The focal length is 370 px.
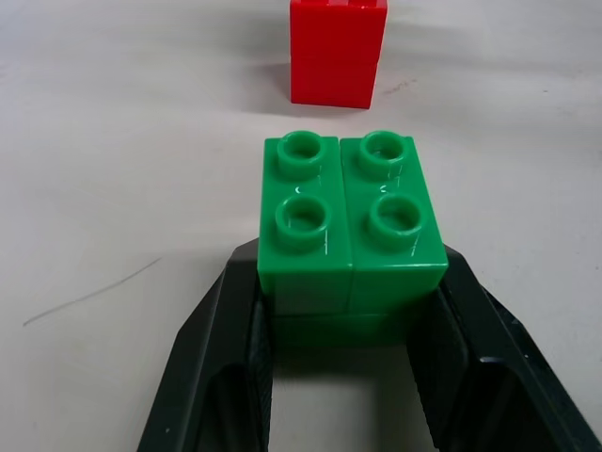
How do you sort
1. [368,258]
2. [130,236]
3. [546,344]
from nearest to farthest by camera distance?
1. [368,258]
2. [546,344]
3. [130,236]

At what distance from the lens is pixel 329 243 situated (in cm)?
6.7

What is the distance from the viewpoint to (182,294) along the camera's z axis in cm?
9.7

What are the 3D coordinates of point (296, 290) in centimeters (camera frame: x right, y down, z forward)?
(-0.1, 1.2, 6.9)

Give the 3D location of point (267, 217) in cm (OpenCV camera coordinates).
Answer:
(-0.6, -0.2, 7.2)

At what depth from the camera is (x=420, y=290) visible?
0.070 m

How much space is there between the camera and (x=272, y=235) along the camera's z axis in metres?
0.069

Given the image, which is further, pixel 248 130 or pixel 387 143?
pixel 248 130

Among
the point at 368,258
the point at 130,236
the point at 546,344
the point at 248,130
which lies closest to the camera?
the point at 368,258

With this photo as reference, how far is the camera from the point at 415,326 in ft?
0.270

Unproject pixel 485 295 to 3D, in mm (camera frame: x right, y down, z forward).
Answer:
(35, 13, 70)

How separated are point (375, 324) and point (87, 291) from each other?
7.5 cm

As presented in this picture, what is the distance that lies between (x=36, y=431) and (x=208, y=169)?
3.27 inches

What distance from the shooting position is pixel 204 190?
0.392 feet

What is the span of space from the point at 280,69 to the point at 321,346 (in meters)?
0.125

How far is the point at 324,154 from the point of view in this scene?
7.6 cm

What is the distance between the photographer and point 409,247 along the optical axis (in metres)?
0.066

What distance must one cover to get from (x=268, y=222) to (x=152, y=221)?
56mm

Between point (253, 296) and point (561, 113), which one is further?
point (561, 113)

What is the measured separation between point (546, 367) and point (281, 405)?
5.0cm

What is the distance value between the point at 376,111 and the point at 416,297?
9.5cm

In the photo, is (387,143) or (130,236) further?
(130,236)

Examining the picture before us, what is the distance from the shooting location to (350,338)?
84mm
